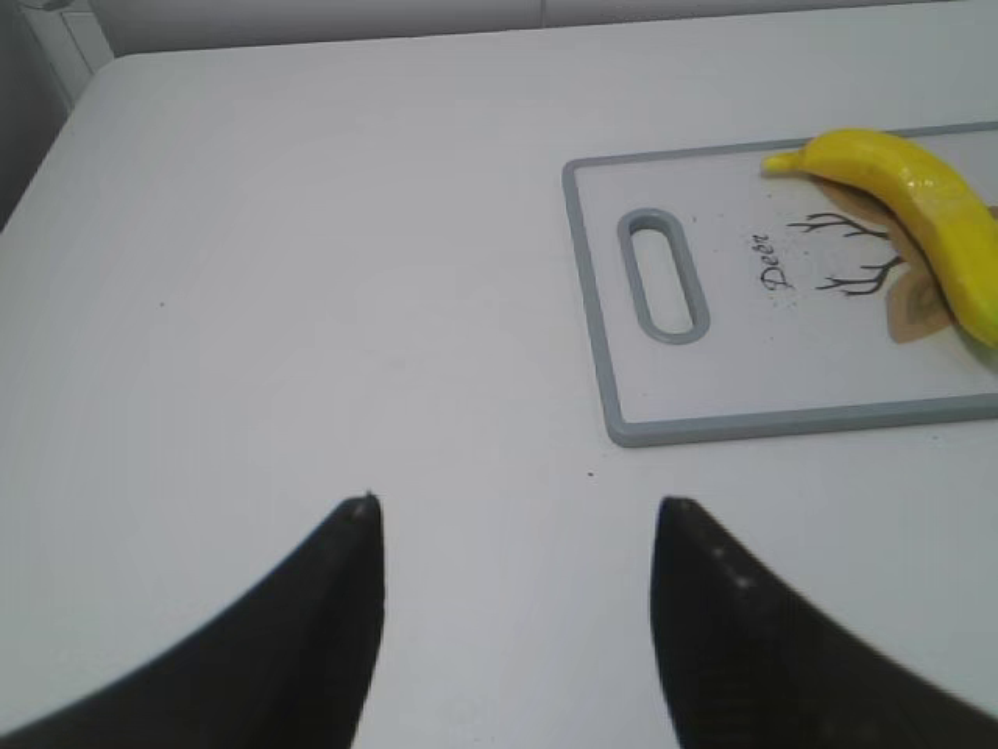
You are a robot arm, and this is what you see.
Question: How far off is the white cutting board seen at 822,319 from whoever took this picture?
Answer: 16.8 inches.

